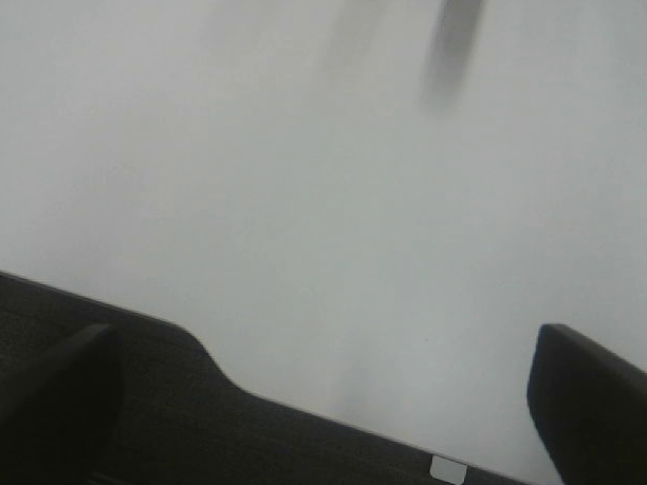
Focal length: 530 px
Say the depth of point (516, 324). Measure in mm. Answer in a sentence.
From the viewpoint of this photo, point (516, 324) is 322mm away.

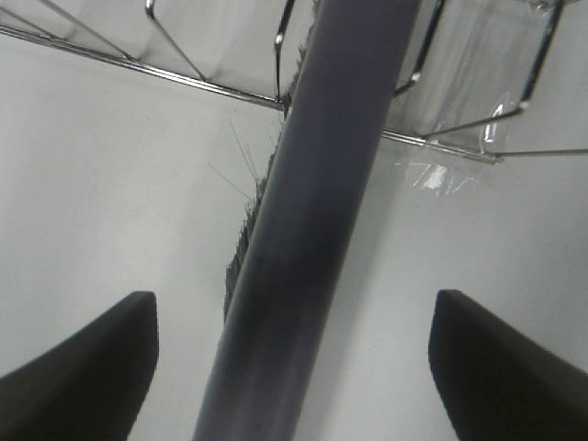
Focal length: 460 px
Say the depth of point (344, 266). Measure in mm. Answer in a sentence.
From the viewpoint of this photo, point (344, 266) is 243mm away.

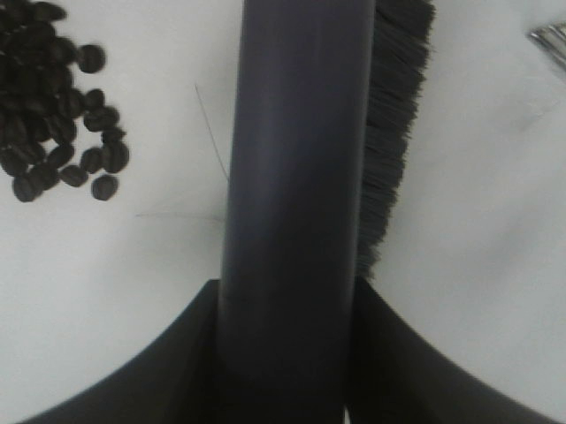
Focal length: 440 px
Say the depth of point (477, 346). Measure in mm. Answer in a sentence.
From the viewpoint of this photo, point (477, 346) is 200mm away.

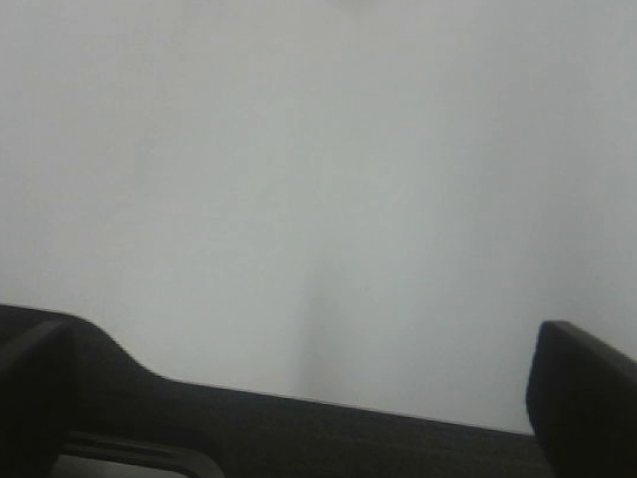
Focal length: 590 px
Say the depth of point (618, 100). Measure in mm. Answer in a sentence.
From the viewpoint of this photo, point (618, 100) is 328mm away.

